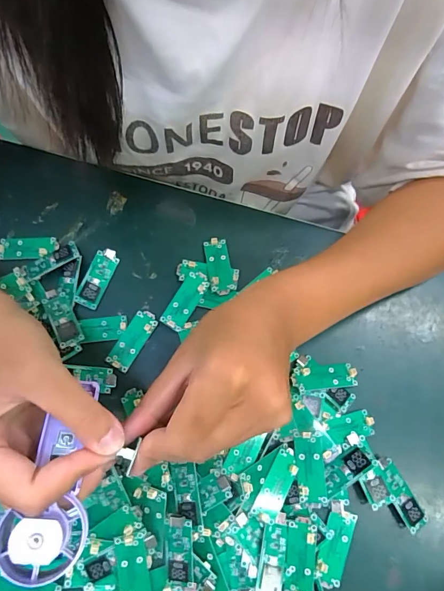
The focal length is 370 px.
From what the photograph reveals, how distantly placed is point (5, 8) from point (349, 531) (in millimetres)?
373

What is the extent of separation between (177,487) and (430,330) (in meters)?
0.233

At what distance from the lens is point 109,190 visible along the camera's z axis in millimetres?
337

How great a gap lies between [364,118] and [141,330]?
0.762 feet

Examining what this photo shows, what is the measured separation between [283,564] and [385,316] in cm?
20.1

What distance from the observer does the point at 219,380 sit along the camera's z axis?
16.2 cm

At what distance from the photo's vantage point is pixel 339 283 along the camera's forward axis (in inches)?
9.65

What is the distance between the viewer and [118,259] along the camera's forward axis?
0.315m

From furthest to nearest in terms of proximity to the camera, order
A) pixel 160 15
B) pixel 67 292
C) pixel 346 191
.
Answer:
1. pixel 346 191
2. pixel 67 292
3. pixel 160 15

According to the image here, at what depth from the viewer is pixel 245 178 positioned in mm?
338

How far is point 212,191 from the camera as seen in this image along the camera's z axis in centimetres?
36.2

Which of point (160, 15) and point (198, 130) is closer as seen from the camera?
point (160, 15)

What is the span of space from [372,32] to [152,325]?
0.765ft

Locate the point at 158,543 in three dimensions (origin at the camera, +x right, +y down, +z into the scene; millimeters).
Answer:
(-43, 168, 237)

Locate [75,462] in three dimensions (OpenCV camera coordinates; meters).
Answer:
(-0.068, 0.078, 0.164)

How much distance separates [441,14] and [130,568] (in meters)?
0.375

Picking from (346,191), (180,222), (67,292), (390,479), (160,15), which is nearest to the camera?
(160,15)

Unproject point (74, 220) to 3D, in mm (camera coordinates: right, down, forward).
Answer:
(-130, -65, 327)

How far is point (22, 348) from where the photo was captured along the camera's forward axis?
170 millimetres

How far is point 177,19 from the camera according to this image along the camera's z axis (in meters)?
0.210

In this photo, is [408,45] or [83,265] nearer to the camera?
[408,45]

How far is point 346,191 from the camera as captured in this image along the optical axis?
43.1cm

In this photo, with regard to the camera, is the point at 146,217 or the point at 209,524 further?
the point at 146,217
